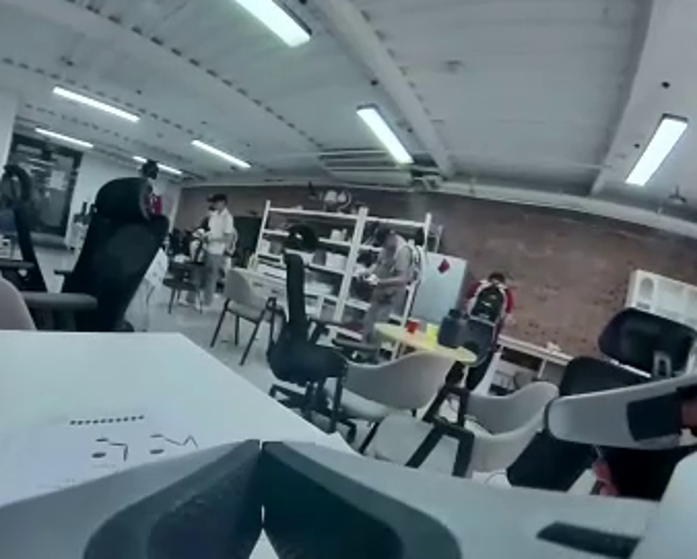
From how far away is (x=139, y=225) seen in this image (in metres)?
0.88

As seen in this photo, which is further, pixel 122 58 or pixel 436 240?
pixel 436 240

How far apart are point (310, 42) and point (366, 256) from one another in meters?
2.75

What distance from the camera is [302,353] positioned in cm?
157.7

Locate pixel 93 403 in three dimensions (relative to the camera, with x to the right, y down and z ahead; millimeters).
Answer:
(-250, 129, 230)

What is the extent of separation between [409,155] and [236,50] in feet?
7.08

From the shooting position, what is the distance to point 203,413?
0.992 ft

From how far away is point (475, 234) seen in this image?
429.9 centimetres

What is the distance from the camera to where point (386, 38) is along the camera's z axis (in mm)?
2207

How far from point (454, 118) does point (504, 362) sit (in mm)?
2876

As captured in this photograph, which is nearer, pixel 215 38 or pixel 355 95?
pixel 215 38

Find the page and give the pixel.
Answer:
[106,442]

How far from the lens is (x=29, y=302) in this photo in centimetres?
46.6

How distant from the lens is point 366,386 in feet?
3.90

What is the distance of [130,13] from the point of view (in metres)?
1.79

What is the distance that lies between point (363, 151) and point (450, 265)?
1.96 metres

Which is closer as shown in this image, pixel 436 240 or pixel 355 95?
pixel 355 95

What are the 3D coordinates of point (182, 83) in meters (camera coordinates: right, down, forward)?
(-1.808, -2.386, 2.977)
